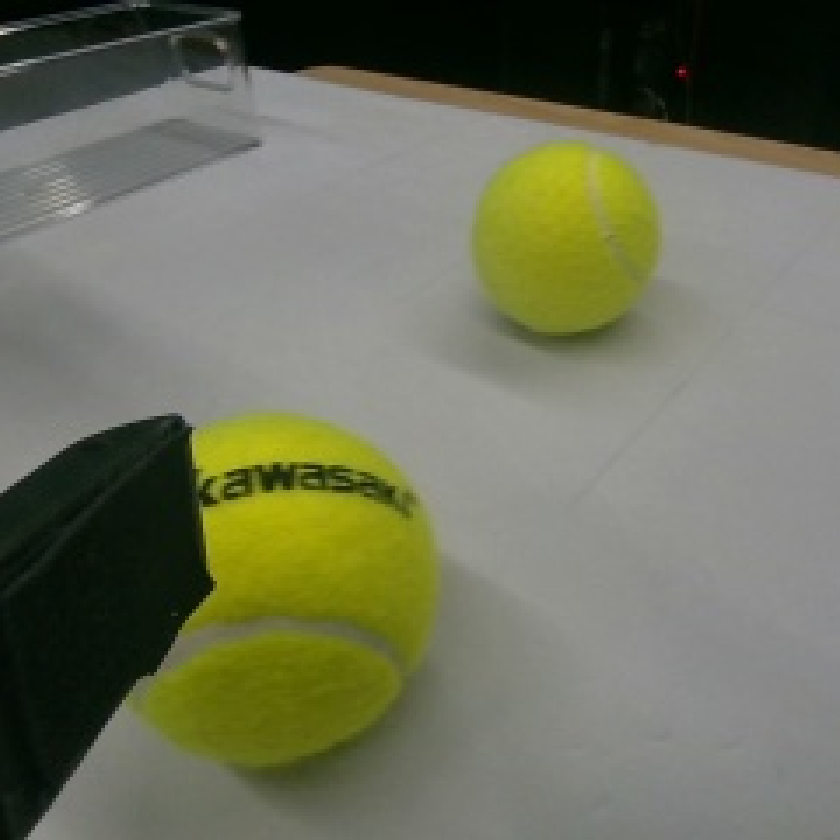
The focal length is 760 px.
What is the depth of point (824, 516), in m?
0.21
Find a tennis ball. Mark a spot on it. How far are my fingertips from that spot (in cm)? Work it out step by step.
Where the fingertips would meet: at (569, 478), depth ~ 11.2 cm
Tennis ball: at (302, 638), depth ~ 12.4 cm
Forward = object depth - fingertip depth = 12.4 - 11.2 = 1.2 cm
Right of the fingertips ~ -4.3 cm
Down from the fingertips ~ 2.7 cm
Distance = sqrt(forward**2 + right**2 + down**2) = sqrt(1.2**2 + (-4.3)**2 + 2.7**2) = 5.2 cm
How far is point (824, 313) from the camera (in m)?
0.29
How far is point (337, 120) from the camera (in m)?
0.49
